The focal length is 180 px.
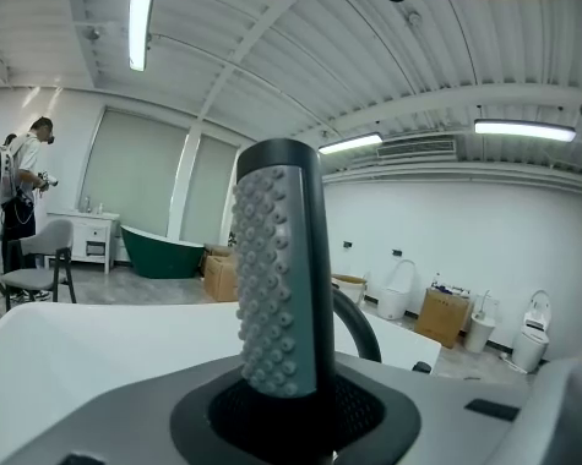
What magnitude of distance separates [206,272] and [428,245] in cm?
355.6

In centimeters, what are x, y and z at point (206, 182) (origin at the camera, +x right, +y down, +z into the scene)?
(-153.3, -93.6, 322.7)

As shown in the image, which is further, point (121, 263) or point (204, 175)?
point (204, 175)

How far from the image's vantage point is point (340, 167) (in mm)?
4316

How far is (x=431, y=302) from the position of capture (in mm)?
1900

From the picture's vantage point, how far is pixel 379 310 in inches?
101.76

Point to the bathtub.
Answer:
(77, 335)

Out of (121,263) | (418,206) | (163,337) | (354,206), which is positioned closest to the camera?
(163,337)

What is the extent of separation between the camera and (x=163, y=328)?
1.616ft

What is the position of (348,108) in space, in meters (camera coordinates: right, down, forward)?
(0.799, -1.787, 2.384)

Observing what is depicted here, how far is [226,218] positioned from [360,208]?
279.8 cm

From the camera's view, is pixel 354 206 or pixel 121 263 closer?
pixel 121 263

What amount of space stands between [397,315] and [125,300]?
3.553 m

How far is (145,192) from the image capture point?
2.588m

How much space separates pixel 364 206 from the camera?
12.739 feet

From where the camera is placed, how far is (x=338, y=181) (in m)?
4.440

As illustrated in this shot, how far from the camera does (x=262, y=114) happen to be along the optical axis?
114.77 inches

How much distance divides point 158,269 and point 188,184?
155.3cm
